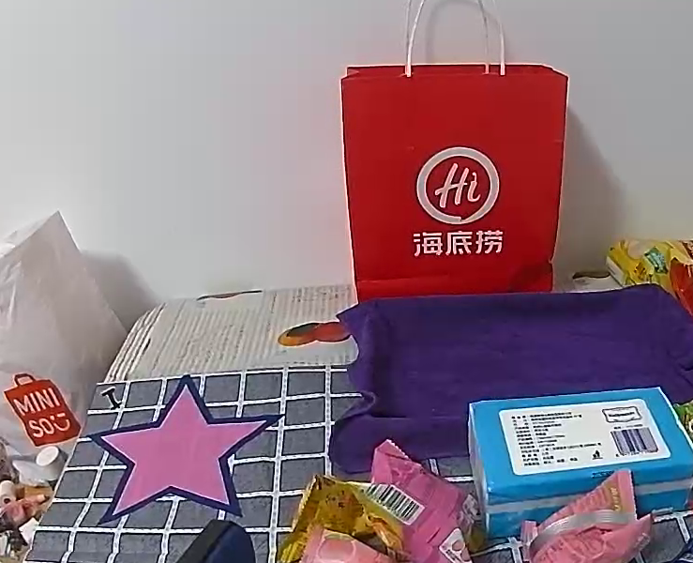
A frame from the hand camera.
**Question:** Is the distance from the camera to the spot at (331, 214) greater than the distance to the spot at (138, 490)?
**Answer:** yep

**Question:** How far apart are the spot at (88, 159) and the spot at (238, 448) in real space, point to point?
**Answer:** 444 millimetres

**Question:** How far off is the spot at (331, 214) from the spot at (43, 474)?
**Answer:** 512 millimetres

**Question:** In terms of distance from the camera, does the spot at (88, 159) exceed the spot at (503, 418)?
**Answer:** yep

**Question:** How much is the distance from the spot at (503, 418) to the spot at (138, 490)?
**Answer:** 306 millimetres

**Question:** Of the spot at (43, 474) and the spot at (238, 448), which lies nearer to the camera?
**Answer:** the spot at (238, 448)

